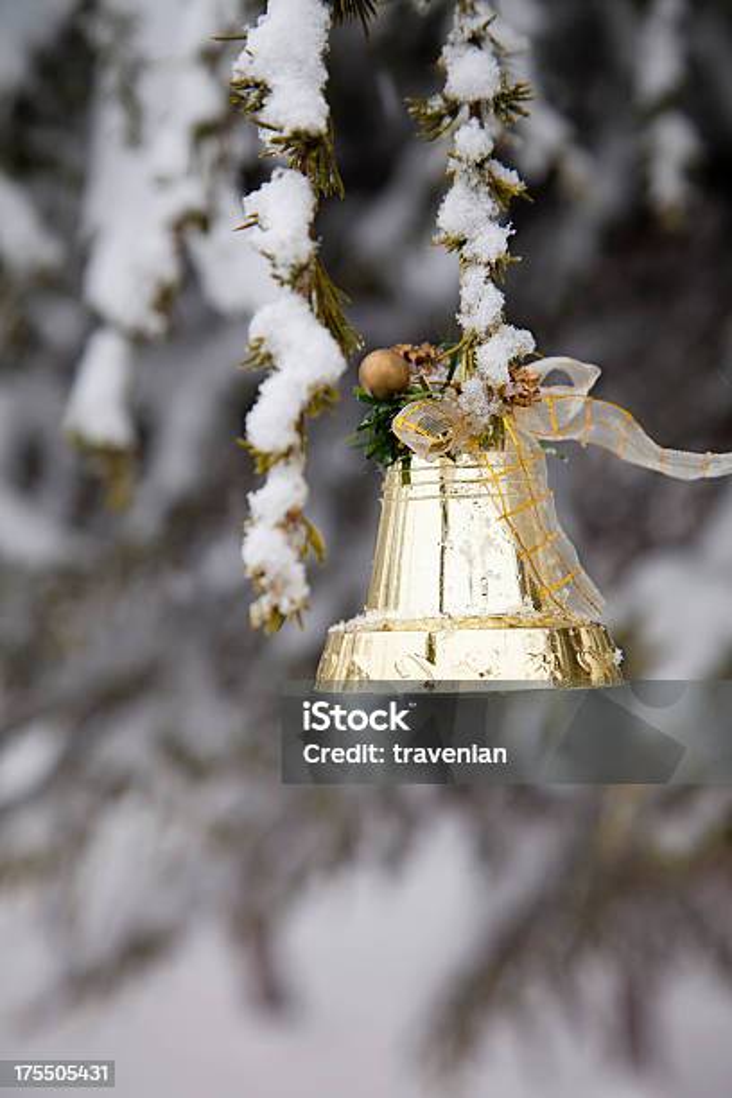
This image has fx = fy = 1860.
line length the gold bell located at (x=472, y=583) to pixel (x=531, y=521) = 1 inch
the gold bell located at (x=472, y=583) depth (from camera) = 22 inches
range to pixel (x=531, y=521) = 22 inches
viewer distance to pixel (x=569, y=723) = 22 inches
